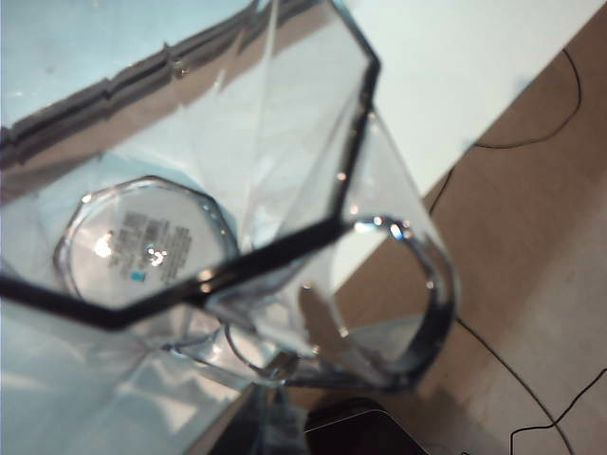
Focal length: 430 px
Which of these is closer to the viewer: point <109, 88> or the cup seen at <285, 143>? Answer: point <109, 88>
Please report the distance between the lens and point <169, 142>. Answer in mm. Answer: ~169 millimetres
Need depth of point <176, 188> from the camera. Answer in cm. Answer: ~16.3 centimetres
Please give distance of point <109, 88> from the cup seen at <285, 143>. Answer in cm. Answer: ~6.9 centimetres
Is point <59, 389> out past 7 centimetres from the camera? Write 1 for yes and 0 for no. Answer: 1
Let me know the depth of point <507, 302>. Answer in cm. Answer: ~106.4 centimetres
